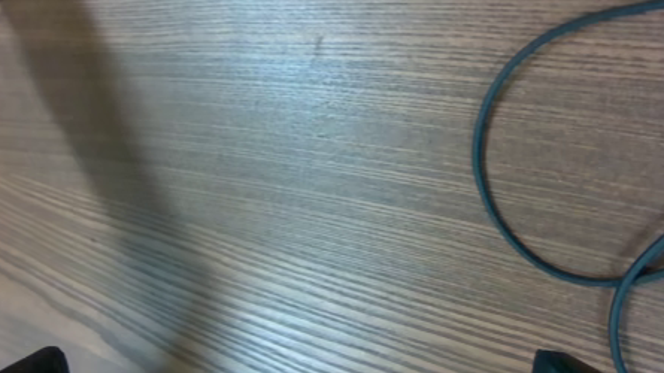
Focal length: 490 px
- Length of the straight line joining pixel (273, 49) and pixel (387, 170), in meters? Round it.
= 0.10
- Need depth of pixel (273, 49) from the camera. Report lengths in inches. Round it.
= 12
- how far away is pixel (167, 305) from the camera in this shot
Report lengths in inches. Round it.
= 15
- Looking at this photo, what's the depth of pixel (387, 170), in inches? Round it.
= 11
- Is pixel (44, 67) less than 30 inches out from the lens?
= yes
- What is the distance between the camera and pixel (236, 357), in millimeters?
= 350
